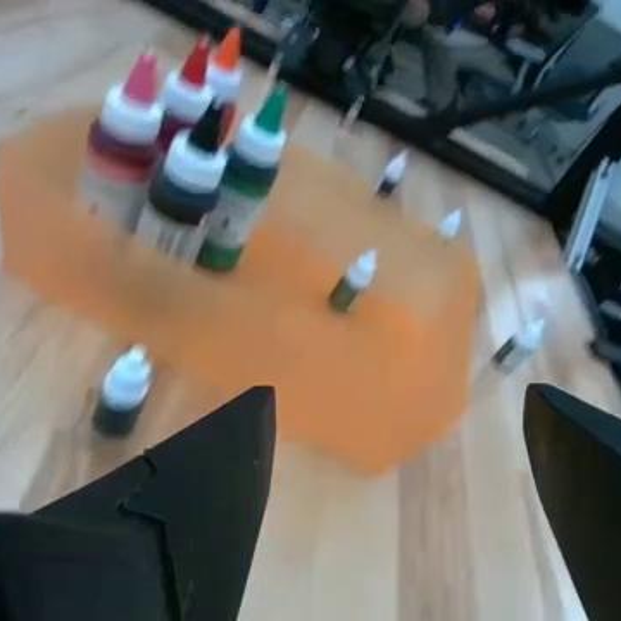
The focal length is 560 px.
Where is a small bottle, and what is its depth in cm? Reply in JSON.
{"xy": [356, 278], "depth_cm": 40.0}
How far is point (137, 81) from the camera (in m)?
0.278
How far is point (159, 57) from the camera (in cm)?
59.8
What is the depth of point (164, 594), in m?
0.060
